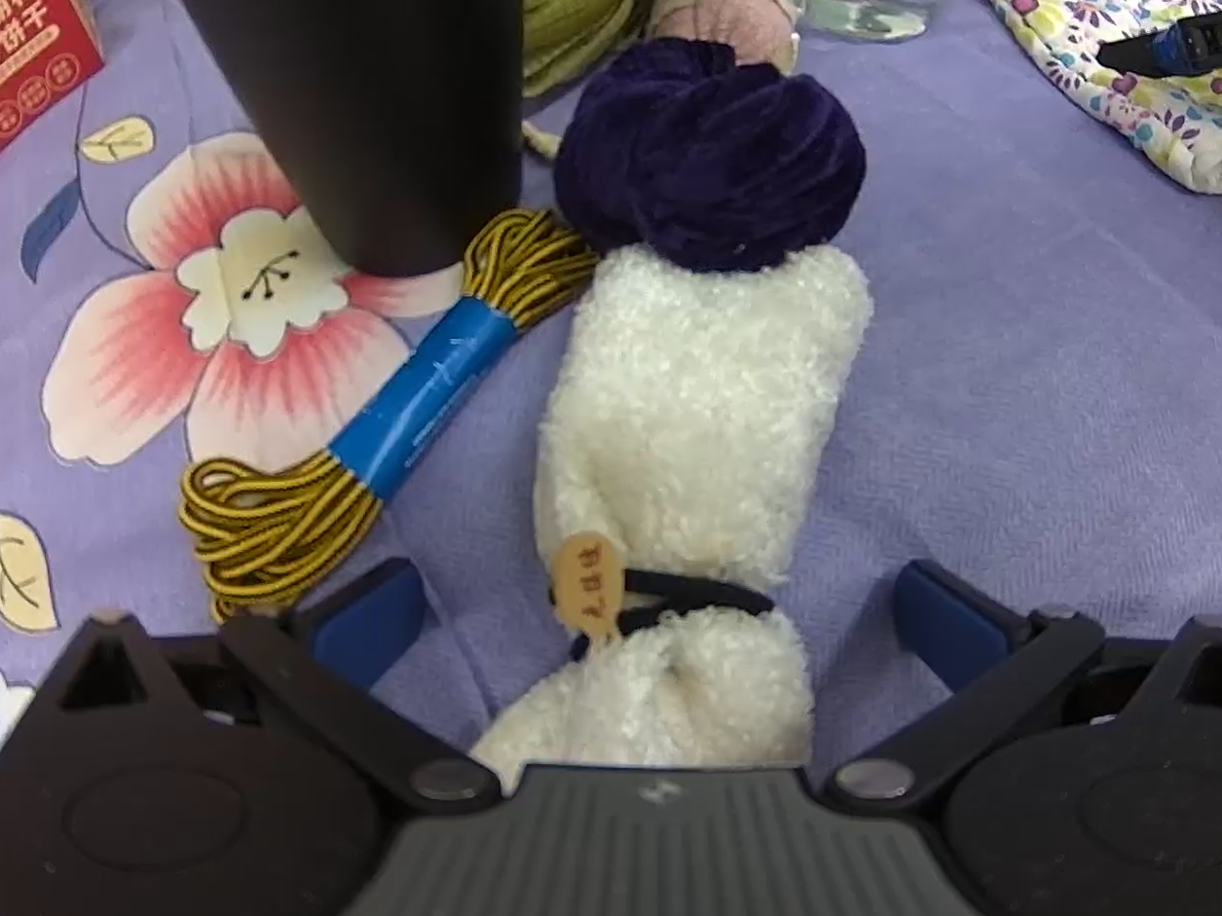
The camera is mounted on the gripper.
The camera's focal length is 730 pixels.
How far is the matte black tapered cup from where the picture was taken? Answer in a sentence.
It's roughly 11.4 cm from the lens.
How far is the oven mitt from where the picture was taken? Answer in a sentence.
It's roughly 19.8 cm from the lens.
How far is the dark purple velvety ball from where the picture was taken? Answer in a sentence.
It's roughly 14.6 cm from the lens.
How far is the purple floral tablecloth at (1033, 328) from where the picture was taken? Answer in a sentence.
It's roughly 17.8 cm from the lens.
Please work out how wide the dark purple velvety ball is. Answer in a sentence.
It measures about 7.0 cm.
Give me the direct distance from the dark purple velvety ball at (713, 153) to the oven mitt at (1199, 132). Tell me briefly.
Around 19.6 cm, point to point.
